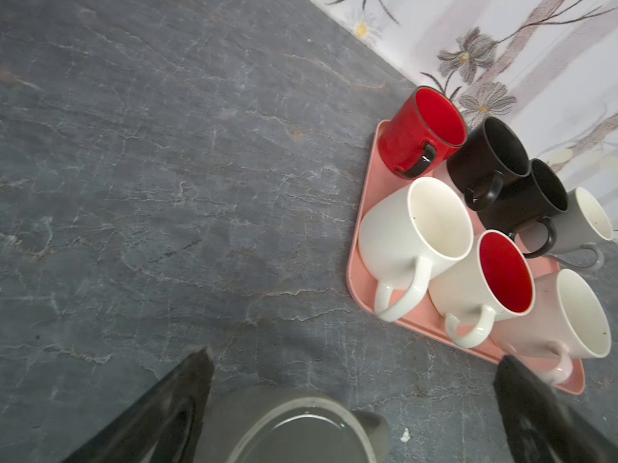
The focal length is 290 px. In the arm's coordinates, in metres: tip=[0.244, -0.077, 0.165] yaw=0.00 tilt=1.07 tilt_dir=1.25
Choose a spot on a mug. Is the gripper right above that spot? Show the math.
Mug: pixel (301, 430)
Going straight down, the gripper lands at: (243, 375)
Error right in the image ~ 0.004 m
Error up in the image ~ -0.021 m
Image right, in the arm's axes = (cos(yaw), sin(yaw)) = (cos(0.00), sin(0.00)) = (1.000, 0.000)
Image up, in the arm's axes = (-sin(yaw), cos(yaw)) = (0.000, 1.000)
Move = error right * image right + error up * image up = 0.004 * (1.000, 0.000) + (-0.021) * (0.000, 1.000) = (0.004, -0.021) m
Goal = tip + move = (0.244, -0.077) + (0.004, -0.021) = (0.248, -0.098) m
Distance to move = sqrt(0.004**2 + (-0.021)**2) = 0.021 m
Lined up (within 0.02 m)? 0.021 >= 0.02, so no
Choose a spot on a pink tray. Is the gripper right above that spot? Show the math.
Pink tray: pixel (365, 199)
Going straight down, the gripper lands at: (243, 375)
Error right in the image ~ 0.113 m
Error up in the image ~ 0.174 m
Image right, in the arm's axes = (cos(yaw), sin(yaw)) = (cos(0.00), sin(0.00)) = (1.000, 0.000)
Image up, in the arm's axes = (-sin(yaw), cos(yaw)) = (0.000, 1.000)
Move = error right * image right + error up * image up = 0.113 * (1.000, 0.000) + 0.174 * (0.000, 1.000) = (0.113, 0.174) m
Goal = tip + move = (0.244, -0.077) + (0.113, 0.174) = (0.357, 0.097) m
Distance to move = sqrt(0.113**2 + 0.174**2) = 0.207 m
Lined up (within 0.02 m)? 0.207 >= 0.02, so no
